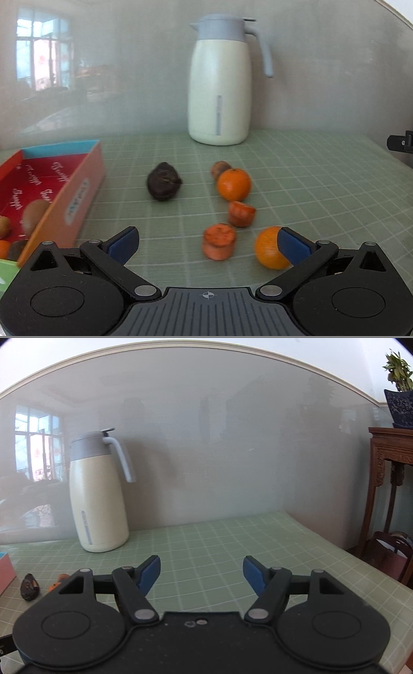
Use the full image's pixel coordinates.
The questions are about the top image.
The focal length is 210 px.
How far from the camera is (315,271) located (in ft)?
0.221

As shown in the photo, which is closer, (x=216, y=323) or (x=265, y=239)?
(x=216, y=323)

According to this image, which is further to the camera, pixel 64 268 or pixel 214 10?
pixel 214 10

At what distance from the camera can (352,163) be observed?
0.372 meters

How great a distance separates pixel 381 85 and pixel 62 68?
1001mm

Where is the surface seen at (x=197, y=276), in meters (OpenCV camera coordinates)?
(-0.008, 0.091, 0.163)

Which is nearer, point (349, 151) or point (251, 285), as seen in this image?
point (251, 285)

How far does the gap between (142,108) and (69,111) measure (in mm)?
202

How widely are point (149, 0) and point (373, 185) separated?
0.609 metres

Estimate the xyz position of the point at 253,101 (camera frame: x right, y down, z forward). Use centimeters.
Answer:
(12.0, -17.0, 52.1)

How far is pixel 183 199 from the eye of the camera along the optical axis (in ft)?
0.866

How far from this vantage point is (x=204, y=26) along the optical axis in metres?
0.342

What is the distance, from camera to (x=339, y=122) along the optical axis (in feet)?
1.892

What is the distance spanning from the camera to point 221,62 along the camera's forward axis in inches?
14.09

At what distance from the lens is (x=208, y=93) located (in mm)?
380

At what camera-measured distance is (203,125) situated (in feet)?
1.338

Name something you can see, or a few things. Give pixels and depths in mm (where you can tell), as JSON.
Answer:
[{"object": "kiwi", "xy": [34, 214], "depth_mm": 153}, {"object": "small brown fruit", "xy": [219, 169]}, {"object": "red box", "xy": [51, 191], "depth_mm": 259}, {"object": "carrot chunk", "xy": [219, 245], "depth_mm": 171}, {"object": "dark wrinkled fruit", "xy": [164, 181], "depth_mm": 257}, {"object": "cream thermos jug", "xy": [219, 94], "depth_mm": 376}]

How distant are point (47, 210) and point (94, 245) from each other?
0.317ft
